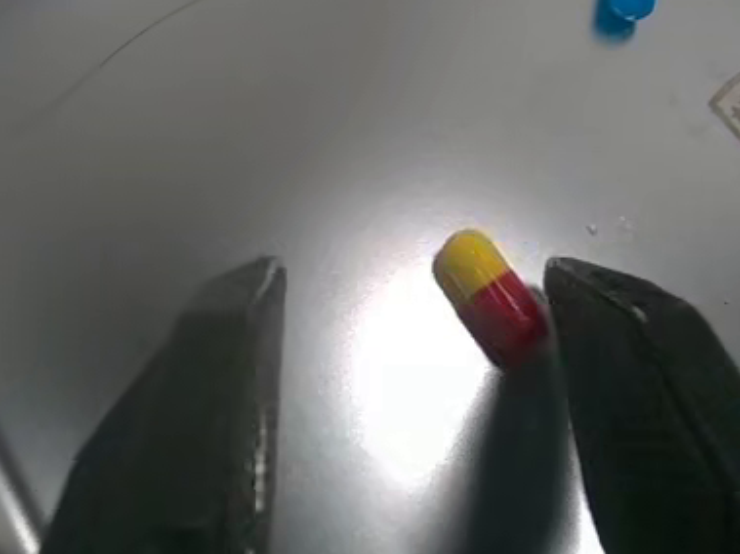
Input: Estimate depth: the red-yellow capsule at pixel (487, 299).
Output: About 10.4 centimetres.
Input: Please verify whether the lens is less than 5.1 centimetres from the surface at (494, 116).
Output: Nope.
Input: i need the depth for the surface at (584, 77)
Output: About 11.8 centimetres.
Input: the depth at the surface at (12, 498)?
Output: About 9.0 centimetres.
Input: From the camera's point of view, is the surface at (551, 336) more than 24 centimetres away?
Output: Nope.
